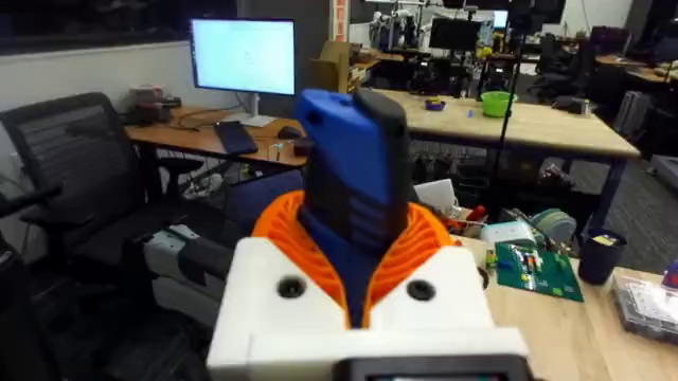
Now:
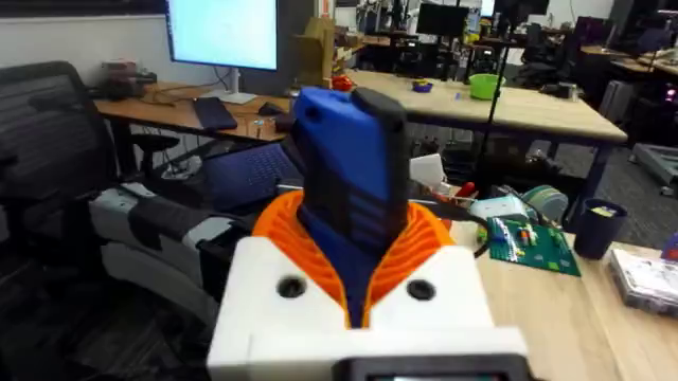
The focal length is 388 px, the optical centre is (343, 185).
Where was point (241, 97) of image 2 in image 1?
[260, 120]
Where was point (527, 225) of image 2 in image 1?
[533, 251]
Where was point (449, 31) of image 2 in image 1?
[462, 46]
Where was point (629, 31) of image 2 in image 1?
[646, 39]
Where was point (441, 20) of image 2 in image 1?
[453, 35]
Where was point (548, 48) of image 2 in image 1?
[562, 58]
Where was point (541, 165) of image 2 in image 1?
[554, 181]
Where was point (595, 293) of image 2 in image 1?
[596, 319]
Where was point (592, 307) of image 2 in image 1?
[593, 332]
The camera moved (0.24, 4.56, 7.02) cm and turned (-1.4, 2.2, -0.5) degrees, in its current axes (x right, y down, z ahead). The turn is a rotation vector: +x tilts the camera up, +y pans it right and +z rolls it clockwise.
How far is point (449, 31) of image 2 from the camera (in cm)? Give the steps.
In image 1: (462, 46)
Lens distortion: small
Without the rotation = (462, 46) rotated by (1.4, -2.2, 0.5) degrees = (448, 38)
Shift in y = 38 − 31 = 7 px, too small to triangulate
Estimated depth ≈ 467.6 cm
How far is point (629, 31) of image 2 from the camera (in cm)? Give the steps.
In image 1: (646, 39)
Lens distortion: small
Without the rotation = (646, 39) rotated by (1.4, -2.2, 0.5) degrees = (627, 35)
Shift in y = 35 − 31 = 4 px, too small to triangulate
Estimated depth ≈ 537.5 cm
